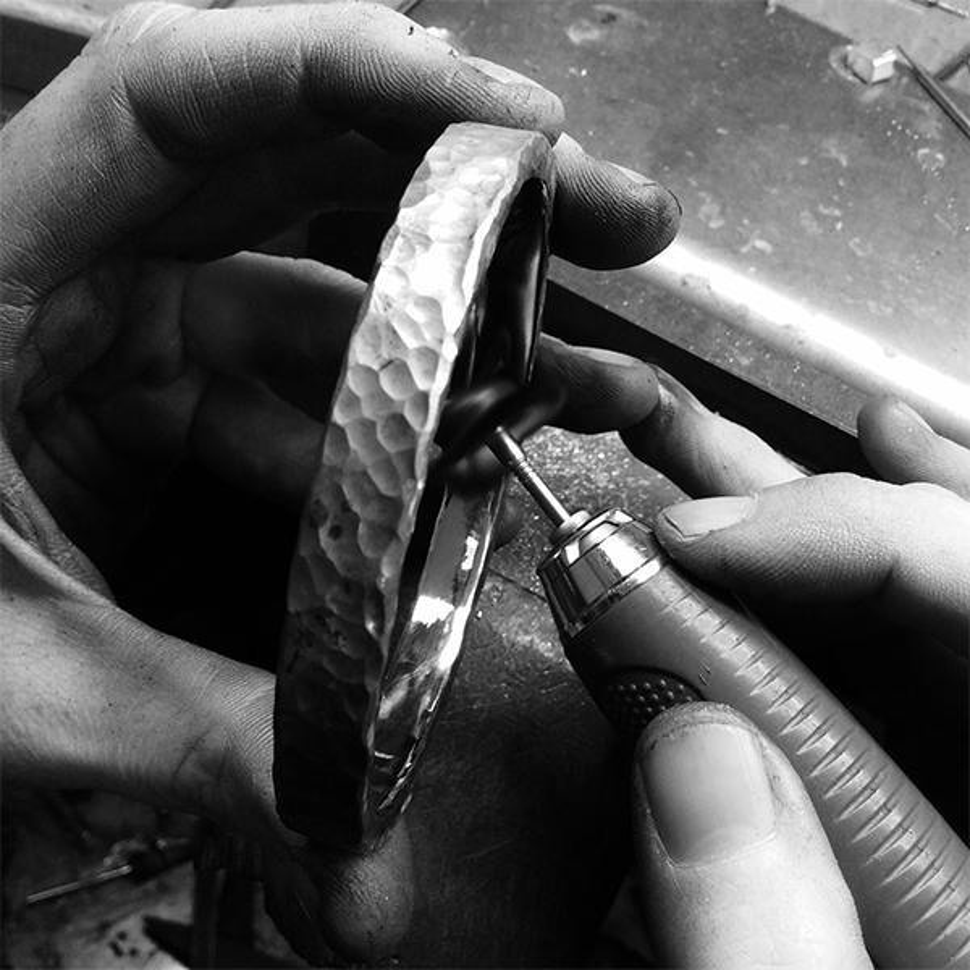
Input: Tell me which of the hammered metal bangle and the metal shaft of bit at column 527, row 474 is more distant from the lens.
Output: the metal shaft of bit
Input: Need the hammered metal bangle's length. Use cm. Roughly is fine.
Output: approximately 6 cm
Input: How far does the camera sit from the ribbed rubber grip at column 812, row 739? Use cm. Roughly is fine.
Output: approximately 16 cm
Input: From the camera, how far is the black textured grip at column 641, row 697? Use cm. Roughly is fine.
Output: approximately 16 cm
